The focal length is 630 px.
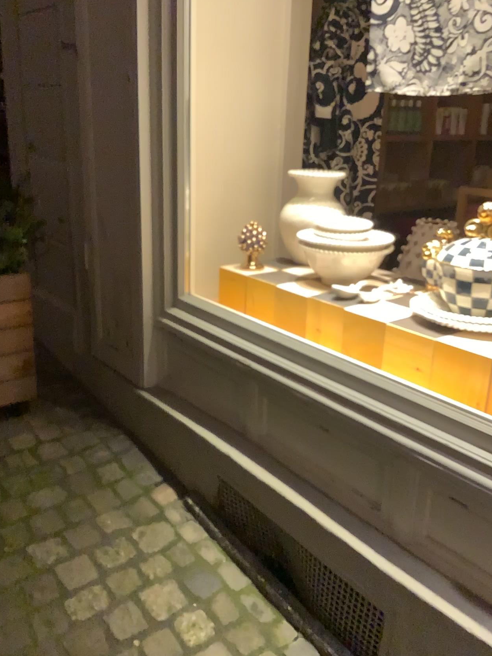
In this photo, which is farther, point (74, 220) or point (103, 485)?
point (74, 220)

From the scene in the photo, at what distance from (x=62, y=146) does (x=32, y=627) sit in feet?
5.49

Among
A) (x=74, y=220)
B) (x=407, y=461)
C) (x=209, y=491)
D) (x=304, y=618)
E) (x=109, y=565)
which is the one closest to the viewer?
(x=407, y=461)

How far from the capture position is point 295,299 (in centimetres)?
180

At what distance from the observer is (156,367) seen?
2.19m

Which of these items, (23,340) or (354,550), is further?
(23,340)

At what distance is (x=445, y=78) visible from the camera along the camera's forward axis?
62.9 inches

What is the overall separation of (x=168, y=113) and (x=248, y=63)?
362 mm

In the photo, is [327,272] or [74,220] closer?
[327,272]

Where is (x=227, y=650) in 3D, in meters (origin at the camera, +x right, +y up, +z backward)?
(-0.04, -0.76, -1.51)

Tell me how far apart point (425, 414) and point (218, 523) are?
0.81 meters

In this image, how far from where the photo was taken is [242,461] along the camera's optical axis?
175 centimetres

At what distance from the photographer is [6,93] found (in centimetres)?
273

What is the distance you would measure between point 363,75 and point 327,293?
0.99 metres

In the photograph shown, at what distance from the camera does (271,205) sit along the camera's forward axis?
2.35 meters

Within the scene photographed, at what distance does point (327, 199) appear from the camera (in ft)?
6.83

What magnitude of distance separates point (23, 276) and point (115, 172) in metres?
0.48

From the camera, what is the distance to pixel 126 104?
1.99 metres

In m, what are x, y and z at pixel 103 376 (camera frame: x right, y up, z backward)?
(-0.54, -0.18, -2.41)

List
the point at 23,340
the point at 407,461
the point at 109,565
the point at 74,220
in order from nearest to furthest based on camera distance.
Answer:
the point at 407,461 → the point at 109,565 → the point at 23,340 → the point at 74,220

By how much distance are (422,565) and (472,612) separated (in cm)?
14

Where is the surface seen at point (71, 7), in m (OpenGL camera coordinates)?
(-0.60, 1.11, -2.15)

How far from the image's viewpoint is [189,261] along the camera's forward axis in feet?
7.08
